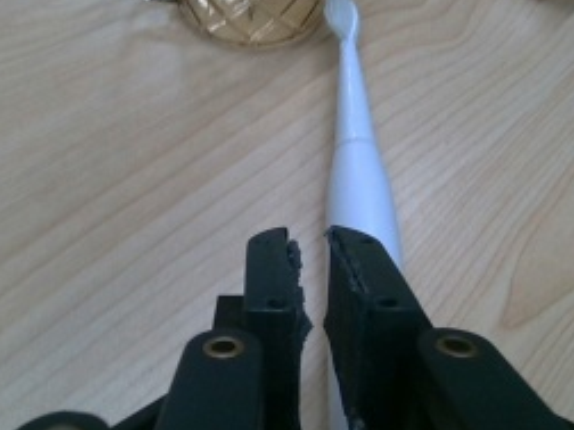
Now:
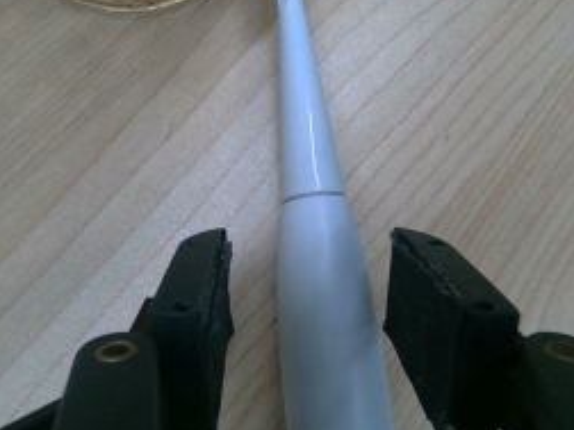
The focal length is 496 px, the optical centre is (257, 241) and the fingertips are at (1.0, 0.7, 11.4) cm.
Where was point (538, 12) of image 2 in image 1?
[509, 81]
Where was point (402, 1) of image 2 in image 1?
[418, 65]
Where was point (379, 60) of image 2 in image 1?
[402, 94]
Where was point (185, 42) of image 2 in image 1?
[275, 71]
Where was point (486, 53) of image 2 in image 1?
[474, 99]
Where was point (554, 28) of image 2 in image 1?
[520, 91]
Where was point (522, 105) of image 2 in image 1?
[499, 130]
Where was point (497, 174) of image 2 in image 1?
[482, 167]
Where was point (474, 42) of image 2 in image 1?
[466, 92]
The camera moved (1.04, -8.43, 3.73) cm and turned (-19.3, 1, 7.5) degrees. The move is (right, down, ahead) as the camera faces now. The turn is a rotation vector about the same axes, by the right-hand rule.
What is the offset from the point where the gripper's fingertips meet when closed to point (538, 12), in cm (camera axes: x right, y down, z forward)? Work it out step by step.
Same point in image 1: (509, 81)
Lens distortion: small
With the camera's turn undone = (509, 81) rotated by (19.3, -1, -7.5) degrees = (509, -173)
Shift in y = -173 − 12 = -185 px
Pixels from centre = -173 − 241 = -414 px
Depth = (focal length × move down − pixels from centre × move ahead) / shift = (496 × (-8.43) − (-414) × 3.73) / (-185) = (-4181.28 − (-1544.22)) / (-185) = -2637.06 / (-185) = 14.3 cm
Right of the camera = (x − centre x) × depth / focal length = (538 − 257) × 14.3 / 496 = 8.1 cm
Down from the camera = (y − centre y) × depth / focal length = (12 − 241) × 14.3 / 496 = -6.6 cm
Offset = (right, down, depth) − fingertips = (8.1, -6.6, 14.3) − (1.0, 0.7, 11.4) = (7.1, -7.3, 2.9) cm
Between the fingers? no
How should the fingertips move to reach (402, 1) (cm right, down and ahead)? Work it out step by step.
Same point in image 1: (418, 65)
Lens distortion: small
With the camera's turn undone = (418, 65) rotated by (19.3, -1, -7.5) degrees = (400, -182)
Shift in y = -182 − 1 = -183 px
Pixels from centre = -182 − 241 = -423 px
Depth = (focal length × move down − pixels from centre × move ahead) / shift = (496 × (-8.43) − (-423) × 3.73) / (-183) = (-4181.28 − (-1577.79)) / (-183) = -2603.49 / (-183) = 14.2 cm
Right of the camera = (x − centre x) × depth / focal length = (402 − 257) × 14.2 / 496 = 4.2 cm
Down from the camera = (y − centre y) × depth / focal length = (1 − 241) × 14.2 / 496 = -6.9 cm
Offset = (right, down, depth) − fingertips = (4.2, -6.9, 14.2) − (1.0, 0.7, 11.4) = (3.2, -7.6, 2.8) cm
Between the fingers? no
